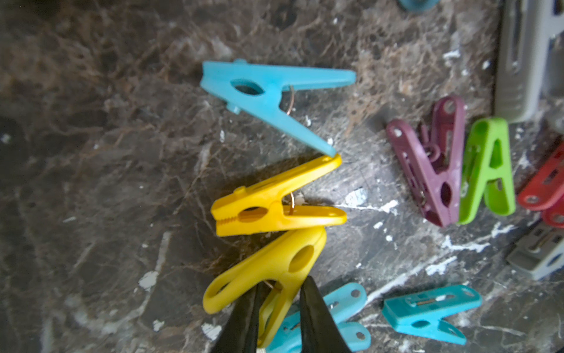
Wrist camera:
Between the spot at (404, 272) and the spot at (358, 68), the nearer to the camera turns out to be the spot at (358, 68).
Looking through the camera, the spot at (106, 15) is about 66 millimetres away.
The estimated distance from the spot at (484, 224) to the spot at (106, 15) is 199 millimetres.
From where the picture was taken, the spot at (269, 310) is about 90 millimetres away.
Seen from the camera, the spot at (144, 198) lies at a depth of 81 millimetres.
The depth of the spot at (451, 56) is 89 millimetres.
